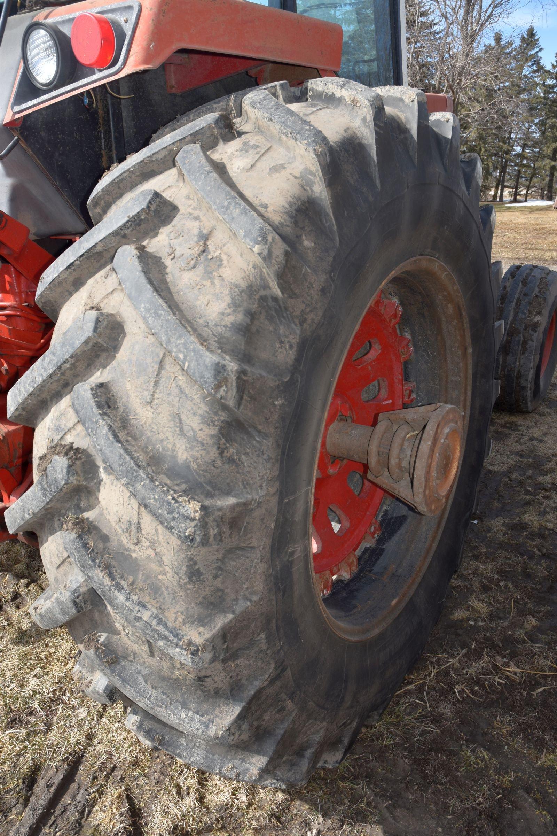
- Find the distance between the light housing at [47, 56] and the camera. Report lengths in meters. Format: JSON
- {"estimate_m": 1.76}
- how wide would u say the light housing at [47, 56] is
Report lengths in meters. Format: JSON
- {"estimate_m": 0.14}
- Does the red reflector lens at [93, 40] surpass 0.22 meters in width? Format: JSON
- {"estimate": false}
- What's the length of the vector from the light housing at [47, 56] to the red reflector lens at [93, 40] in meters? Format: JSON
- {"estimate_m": 0.14}
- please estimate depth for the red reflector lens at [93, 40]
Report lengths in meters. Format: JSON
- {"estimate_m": 1.68}
